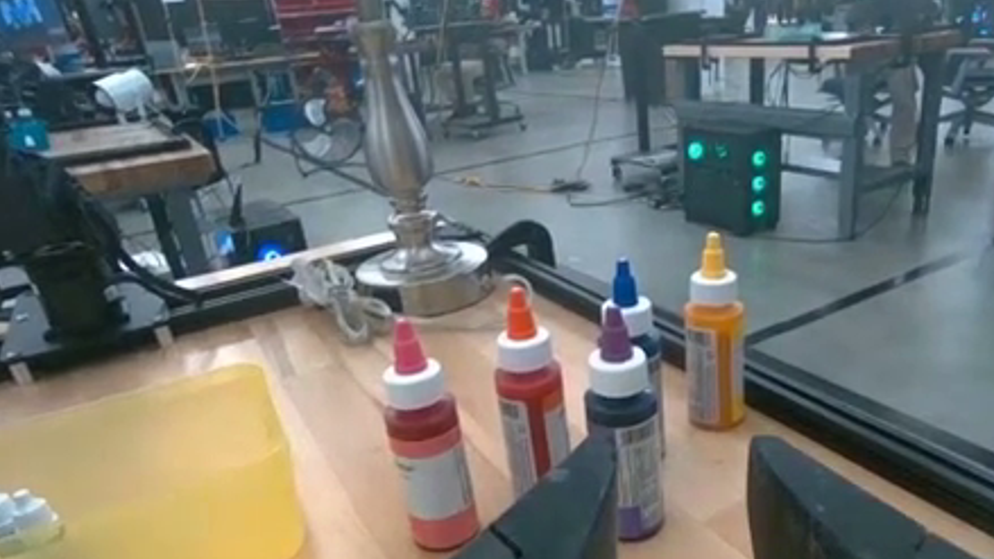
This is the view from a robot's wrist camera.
Aiming the tool tip at the yellow tray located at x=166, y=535 without moving forward requires twenty-one centimetres left and fourteen centimetres down.
The forward distance from the fingertips along the gripper's axis to the yellow tray is nineteen centimetres.
Looking at the white cap located at x=614, y=379 and the orange-yellow bottle, the one closer to the robot's fingers is the white cap.
